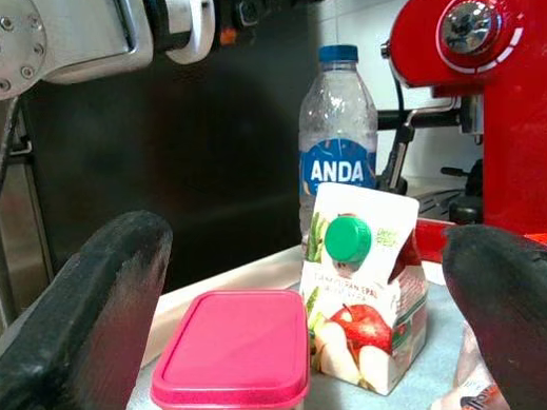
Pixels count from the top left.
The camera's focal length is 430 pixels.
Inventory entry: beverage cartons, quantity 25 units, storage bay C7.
### Compare the depth of the pink-lidded container near x=233, y=354 and the surface at x=506, y=94; which is closer to the camera?
Looks like the pink-lidded container near x=233, y=354.

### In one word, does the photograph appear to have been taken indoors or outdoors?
Indoors

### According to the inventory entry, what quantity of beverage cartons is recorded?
The recorded quantity of beverage cartons is 25 units.

### What's the range from the camera to the carton near x=358, y=301 in inches?
10.1 inches or so.

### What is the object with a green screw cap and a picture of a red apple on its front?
A drink carton

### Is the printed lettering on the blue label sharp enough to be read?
Yes, it is clearly legible

